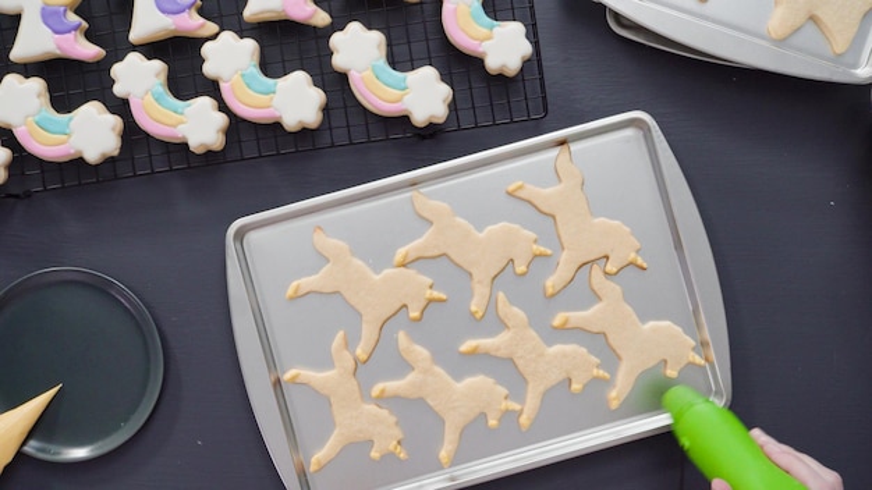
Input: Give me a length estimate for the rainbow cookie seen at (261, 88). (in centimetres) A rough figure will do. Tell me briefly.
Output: The estimated length of the rainbow cookie seen at (261, 88) is 10 centimetres.
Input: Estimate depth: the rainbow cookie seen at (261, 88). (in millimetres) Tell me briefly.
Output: In camera coordinates, the rainbow cookie seen at (261, 88) has a depth of 862 millimetres.
